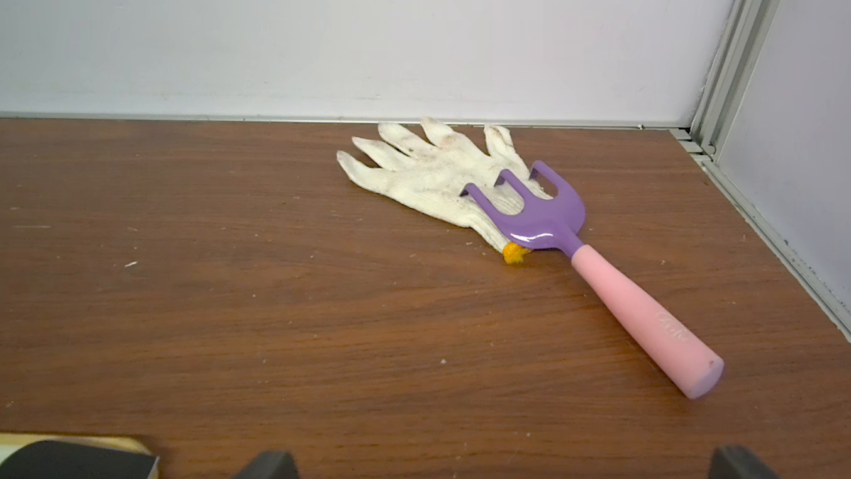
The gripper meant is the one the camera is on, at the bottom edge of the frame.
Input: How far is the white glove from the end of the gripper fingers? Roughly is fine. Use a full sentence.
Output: The white glove lies roughly 30 centimeters from the fingertips.
